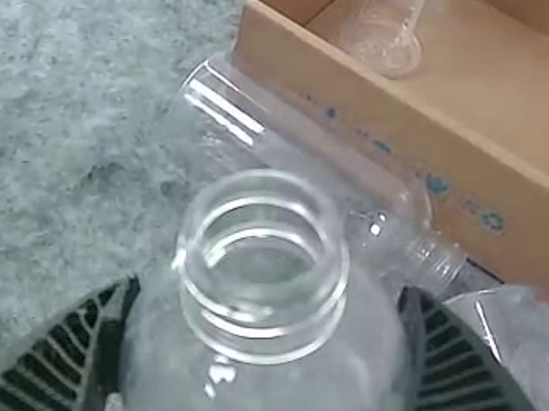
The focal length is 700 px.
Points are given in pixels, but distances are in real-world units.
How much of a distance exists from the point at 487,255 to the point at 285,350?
177mm

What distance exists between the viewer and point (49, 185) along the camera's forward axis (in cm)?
25.9

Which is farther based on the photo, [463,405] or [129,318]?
[129,318]

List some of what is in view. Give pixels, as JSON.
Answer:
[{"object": "open bottle", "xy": [263, 235]}]

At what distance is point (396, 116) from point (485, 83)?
0.113 meters

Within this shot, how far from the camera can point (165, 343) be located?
11.5 centimetres

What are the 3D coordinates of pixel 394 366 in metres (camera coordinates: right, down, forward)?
(0.018, 0.025, 0.113)

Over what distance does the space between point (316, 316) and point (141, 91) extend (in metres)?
0.202

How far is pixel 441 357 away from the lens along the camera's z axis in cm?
11.0

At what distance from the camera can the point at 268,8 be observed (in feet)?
0.834

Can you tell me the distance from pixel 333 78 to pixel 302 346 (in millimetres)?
157

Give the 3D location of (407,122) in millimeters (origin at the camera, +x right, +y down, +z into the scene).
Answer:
(46, -29, 248)

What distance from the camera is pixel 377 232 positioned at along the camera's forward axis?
27.1 cm

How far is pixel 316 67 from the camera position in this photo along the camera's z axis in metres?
0.254

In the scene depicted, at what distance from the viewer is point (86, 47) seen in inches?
11.80

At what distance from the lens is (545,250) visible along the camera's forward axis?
0.829ft

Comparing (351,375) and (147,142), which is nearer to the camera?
(351,375)

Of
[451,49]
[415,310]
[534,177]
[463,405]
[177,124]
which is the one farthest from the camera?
[451,49]
